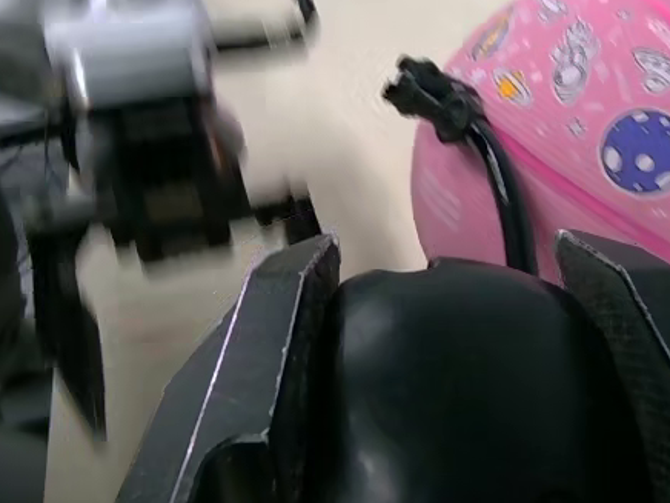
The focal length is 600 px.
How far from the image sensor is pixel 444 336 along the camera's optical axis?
2.88 inches

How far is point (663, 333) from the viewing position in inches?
2.46

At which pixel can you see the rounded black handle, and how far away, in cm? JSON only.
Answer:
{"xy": [466, 428], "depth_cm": 6.6}

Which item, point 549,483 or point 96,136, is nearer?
point 549,483

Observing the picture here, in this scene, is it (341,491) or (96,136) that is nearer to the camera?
(341,491)

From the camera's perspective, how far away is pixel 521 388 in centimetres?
6.8

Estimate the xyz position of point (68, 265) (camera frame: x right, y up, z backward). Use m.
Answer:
(-0.090, -0.004, -0.210)

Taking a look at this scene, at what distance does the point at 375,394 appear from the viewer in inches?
2.74

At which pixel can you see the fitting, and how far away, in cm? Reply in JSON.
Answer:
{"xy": [427, 96], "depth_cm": 19.8}

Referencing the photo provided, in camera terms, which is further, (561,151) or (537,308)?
(561,151)

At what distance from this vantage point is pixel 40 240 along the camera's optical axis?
20.2 centimetres

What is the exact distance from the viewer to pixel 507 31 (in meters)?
0.220

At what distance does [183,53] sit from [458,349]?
151 millimetres

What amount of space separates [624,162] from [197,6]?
0.491 ft

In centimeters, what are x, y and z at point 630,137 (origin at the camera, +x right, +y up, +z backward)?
(9.5, 3.6, -18.3)

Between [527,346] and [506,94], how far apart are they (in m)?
0.154

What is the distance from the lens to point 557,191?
7.68 inches

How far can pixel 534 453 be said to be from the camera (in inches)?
2.53
